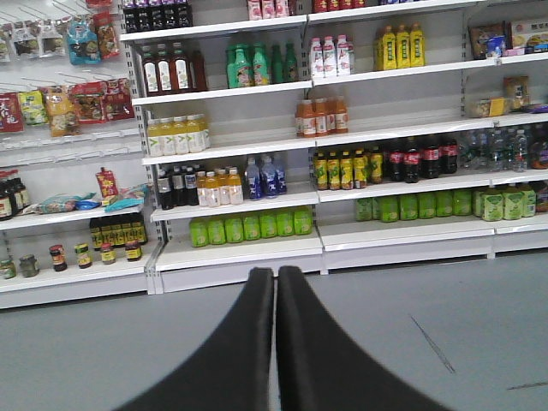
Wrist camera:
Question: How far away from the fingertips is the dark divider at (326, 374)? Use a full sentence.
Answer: The dark divider at (326, 374) sits 5.3 cm from the gripper's fingertips.

